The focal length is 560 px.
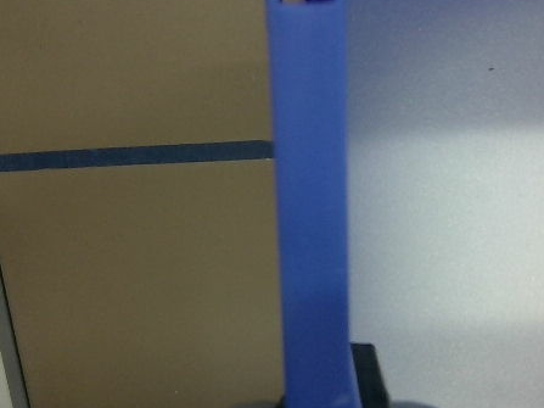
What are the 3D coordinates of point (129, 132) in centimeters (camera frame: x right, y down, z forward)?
(-7.6, -3.8, 30.1)

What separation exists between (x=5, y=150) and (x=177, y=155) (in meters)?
0.097

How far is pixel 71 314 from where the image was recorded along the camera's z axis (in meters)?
0.336

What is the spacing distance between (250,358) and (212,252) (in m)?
0.066

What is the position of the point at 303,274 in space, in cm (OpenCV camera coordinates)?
(0.5, 1.1, 9.2)

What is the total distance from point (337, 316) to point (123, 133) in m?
0.233

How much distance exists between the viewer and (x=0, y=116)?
12.19 inches

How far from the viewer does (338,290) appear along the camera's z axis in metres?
0.093

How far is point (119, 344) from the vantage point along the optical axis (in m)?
0.337

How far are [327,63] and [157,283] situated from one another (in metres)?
0.260

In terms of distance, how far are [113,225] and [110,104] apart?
67mm

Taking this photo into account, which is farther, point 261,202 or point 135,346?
point 135,346

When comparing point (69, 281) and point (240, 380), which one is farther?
point (69, 281)

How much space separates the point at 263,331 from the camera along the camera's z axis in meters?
0.321

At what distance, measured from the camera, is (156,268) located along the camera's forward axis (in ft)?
1.051

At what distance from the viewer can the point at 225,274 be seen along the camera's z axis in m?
0.315

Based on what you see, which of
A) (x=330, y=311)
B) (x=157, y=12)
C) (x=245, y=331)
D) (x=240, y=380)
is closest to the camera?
(x=330, y=311)

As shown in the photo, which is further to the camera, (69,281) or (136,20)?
(69,281)

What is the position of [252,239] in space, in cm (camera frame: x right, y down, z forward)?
(-1.0, 1.9, 30.8)

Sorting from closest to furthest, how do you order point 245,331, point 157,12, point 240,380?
point 240,380 < point 157,12 < point 245,331

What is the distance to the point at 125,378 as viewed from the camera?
343mm

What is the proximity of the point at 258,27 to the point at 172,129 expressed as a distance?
7.0 centimetres

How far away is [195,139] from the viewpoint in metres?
0.297
